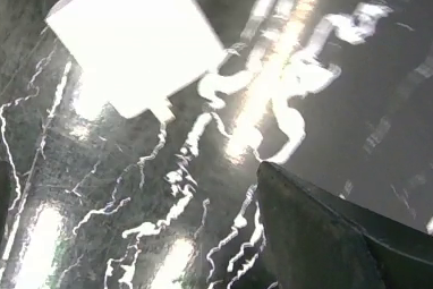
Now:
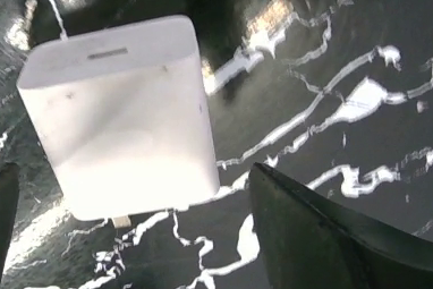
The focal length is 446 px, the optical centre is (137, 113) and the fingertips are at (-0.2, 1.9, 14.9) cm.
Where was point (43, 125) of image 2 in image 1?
[70, 37]
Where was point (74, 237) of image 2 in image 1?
[143, 165]
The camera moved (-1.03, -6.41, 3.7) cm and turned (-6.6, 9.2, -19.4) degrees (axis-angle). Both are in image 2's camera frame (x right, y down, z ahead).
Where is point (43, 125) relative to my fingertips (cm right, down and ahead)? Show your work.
In image 1: (70, 37)
Lens distortion: small
Corrected for the turn = (70, 37) rotated by (6.6, -9.2, 19.4) degrees = (33, -52)
Parallax in y = -52 - 125 = -177 px
Pixels from centre = -52 - 113 = -165 px
Depth = (focal length * move down - pixels from centre * move ahead) / parallax = (446 * (-6.41) - (-165) * 3.7) / (-177) = (-2858.86 - (-610.5)) / (-177) = -2248.36 / (-177) = 12.7 cm
Right of the camera = (x - centre x) * depth / focal length = (43 - 137) * 12.7 / 446 = -2.7 cm
Down from the camera = (y - centre y) * depth / focal length = (125 - 113) * 12.7 / 446 = 0.3 cm
Offset = (right, down, depth) - fingertips = (-2.7, 0.3, 12.7) - (-0.2, 1.9, 14.9) = (-2.5, -1.6, -2.2) cm
Between the fingers? no
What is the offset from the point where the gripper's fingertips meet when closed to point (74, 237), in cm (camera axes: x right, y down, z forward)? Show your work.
In image 1: (143, 165)
Lens distortion: small
Corrected for the turn = (143, 165) rotated by (6.6, -9.2, 19.4) degrees = (63, 102)
Parallax in y = 102 - 237 = -135 px
Pixels from centre = 102 - 113 = -11 px
Depth = (focal length * move down - pixels from centre * move ahead) / parallax = (446 * (-6.41) - (-11) * 3.7) / (-135) = (-2858.86 - (-40.7)) / (-135) = -2818.16 / (-135) = 20.9 cm
Right of the camera = (x - centre x) * depth / focal length = (74 - 137) * 20.9 / 446 = -3.0 cm
Down from the camera = (y - centre y) * depth / focal length = (237 - 113) * 20.9 / 446 = 5.8 cm
Offset = (right, down, depth) - fingertips = (-3.0, 5.8, 20.9) - (-0.2, 1.9, 14.9) = (-2.8, 3.9, 6.0) cm
Between the fingers? no
